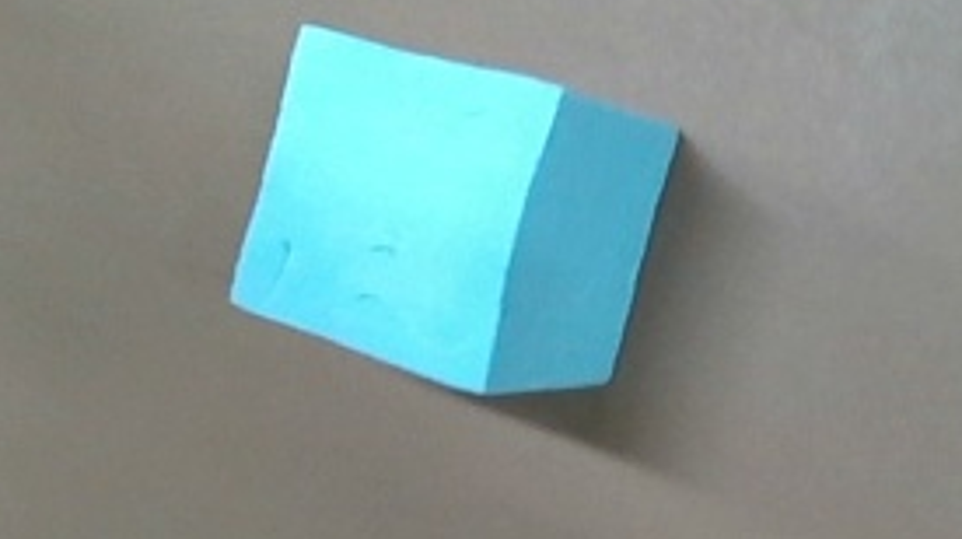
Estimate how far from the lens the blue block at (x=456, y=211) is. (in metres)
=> 0.256 metres
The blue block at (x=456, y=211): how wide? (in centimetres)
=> 6.0 centimetres
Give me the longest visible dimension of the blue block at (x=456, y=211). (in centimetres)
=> 8.5 centimetres
